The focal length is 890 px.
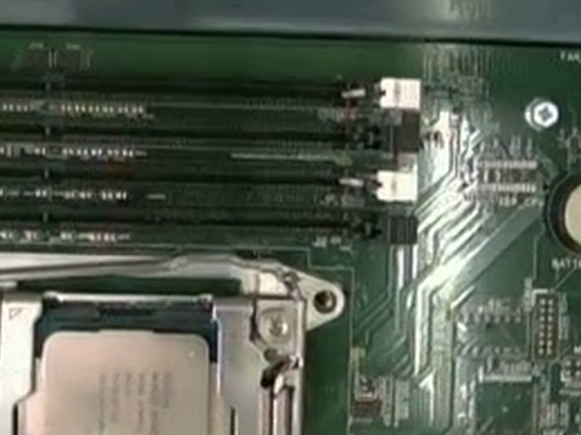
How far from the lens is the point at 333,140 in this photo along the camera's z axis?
213 mm

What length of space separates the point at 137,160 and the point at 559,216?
0.102 metres

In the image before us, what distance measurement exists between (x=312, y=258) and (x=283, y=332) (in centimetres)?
1.9

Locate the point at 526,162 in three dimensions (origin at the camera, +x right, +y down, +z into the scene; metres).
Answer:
(0.056, -0.014, 0.226)

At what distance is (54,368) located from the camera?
7.96 inches

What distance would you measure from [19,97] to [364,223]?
8.6 centimetres

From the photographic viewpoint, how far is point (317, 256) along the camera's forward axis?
0.717ft

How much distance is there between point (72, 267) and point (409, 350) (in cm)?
8.4

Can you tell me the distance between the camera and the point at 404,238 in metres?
0.217

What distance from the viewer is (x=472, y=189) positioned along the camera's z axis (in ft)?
0.735

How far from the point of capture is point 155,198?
0.209 m

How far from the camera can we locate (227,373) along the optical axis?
20.9 centimetres

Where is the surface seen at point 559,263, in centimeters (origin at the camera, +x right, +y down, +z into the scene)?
(6.5, 1.1, 22.9)

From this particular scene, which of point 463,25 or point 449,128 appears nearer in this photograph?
point 463,25

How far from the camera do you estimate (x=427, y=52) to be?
0.219 m

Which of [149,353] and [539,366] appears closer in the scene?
[149,353]

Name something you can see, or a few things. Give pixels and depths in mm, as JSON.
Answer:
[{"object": "cpu", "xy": [120, 409], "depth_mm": 205}]
